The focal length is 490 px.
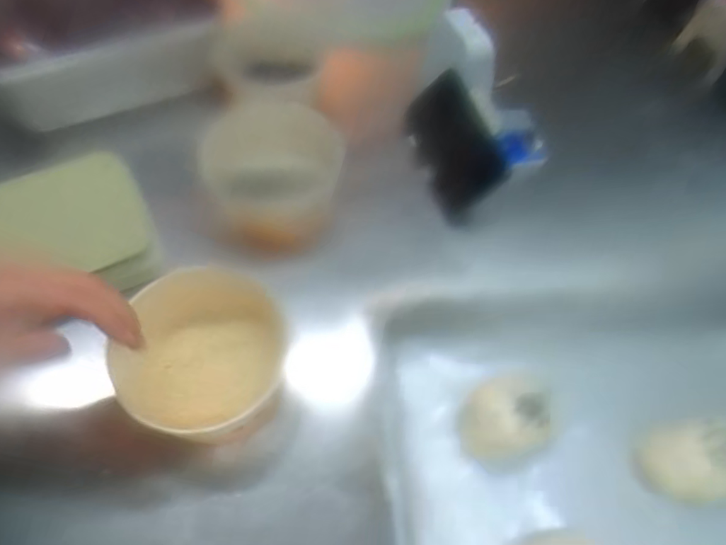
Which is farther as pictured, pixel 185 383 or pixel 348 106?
pixel 348 106

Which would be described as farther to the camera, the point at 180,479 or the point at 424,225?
the point at 424,225

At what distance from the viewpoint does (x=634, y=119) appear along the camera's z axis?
26.21 inches

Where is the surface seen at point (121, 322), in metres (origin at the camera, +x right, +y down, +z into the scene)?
(-0.147, 0.030, 0.300)

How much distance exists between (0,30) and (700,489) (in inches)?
32.22

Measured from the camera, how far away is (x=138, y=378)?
15.36 inches

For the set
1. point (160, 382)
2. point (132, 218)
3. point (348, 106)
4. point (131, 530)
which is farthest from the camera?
point (348, 106)

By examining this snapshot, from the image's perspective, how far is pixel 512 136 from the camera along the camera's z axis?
0.53 metres

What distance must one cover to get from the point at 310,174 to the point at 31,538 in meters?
0.39

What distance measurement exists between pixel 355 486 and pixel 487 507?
0.322 ft

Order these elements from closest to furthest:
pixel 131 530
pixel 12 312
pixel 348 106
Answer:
pixel 12 312 < pixel 131 530 < pixel 348 106

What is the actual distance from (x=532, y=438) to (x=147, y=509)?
11.13 inches

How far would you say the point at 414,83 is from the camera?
68.4cm

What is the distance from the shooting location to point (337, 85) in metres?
0.69

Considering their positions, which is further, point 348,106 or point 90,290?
point 348,106

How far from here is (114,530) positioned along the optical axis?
34.5cm

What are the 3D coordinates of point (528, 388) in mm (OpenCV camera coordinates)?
(123, 86, 366)

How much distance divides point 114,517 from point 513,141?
49.5 centimetres

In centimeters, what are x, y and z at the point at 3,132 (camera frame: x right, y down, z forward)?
(-37.8, -14.7, 51.7)

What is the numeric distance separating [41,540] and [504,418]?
0.33 metres

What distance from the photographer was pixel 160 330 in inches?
15.90

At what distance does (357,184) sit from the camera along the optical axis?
52.7 centimetres

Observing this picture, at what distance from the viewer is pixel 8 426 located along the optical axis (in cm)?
34.4
